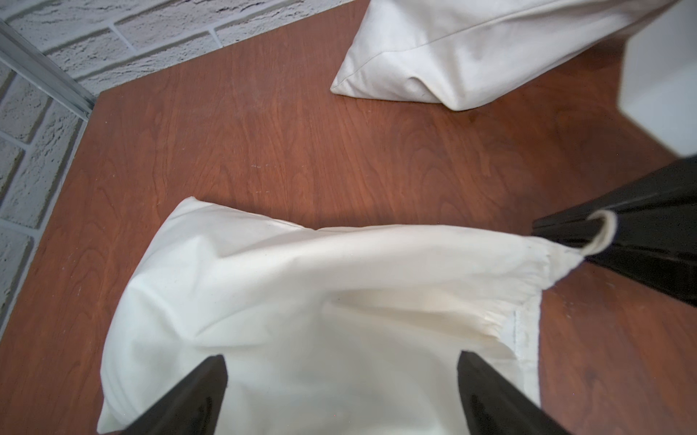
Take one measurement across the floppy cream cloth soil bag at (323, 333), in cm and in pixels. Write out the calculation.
Physical size ≈ 29.9 cm
Edges: (116, 311), (537, 357)
Size in pixels = √((537 − 116)² + (357 − 311)²) = 424 px
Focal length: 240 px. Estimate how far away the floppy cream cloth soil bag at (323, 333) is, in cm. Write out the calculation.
Distance from the camera = focal length × physical size ÷ size in pixels = 240 × 29.9 ÷ 424 = 16.9 cm
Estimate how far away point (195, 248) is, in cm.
18.6
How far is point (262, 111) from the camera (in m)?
0.325
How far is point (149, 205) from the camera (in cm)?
30.2
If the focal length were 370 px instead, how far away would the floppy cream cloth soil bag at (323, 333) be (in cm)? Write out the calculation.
Distance from the camera = focal length × physical size ÷ size in pixels = 370 × 29.9 ÷ 424 = 26.1 cm
